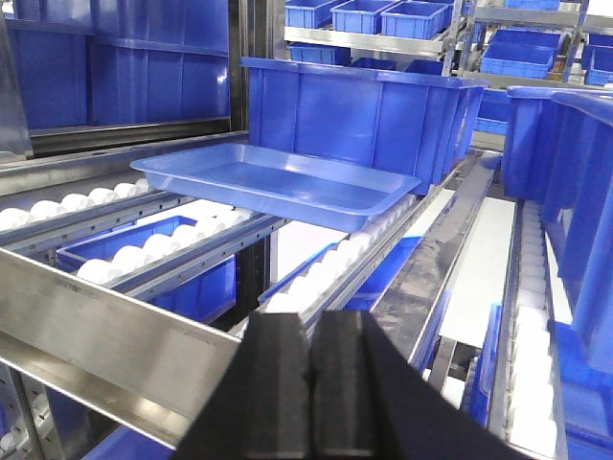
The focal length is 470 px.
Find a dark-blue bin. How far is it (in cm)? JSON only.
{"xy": [395, 122], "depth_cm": 71.6}
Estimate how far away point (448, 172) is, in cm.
78.2
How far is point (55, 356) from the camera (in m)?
0.35
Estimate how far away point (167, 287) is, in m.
0.42
